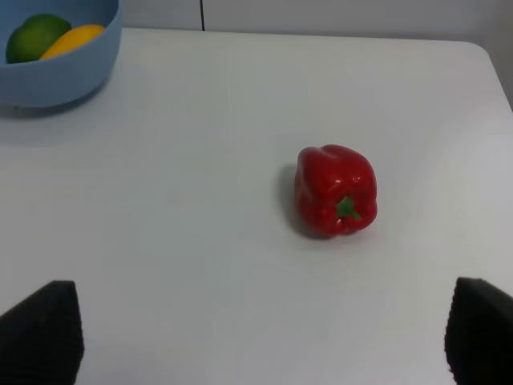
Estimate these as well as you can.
Q: What's the actual width across the bell pepper?
A: Edge to edge, the bell pepper spans 7.4 cm.
Q: Camera-to-bowl range?
A: Looking through the camera, the bowl is about 50.1 cm away.
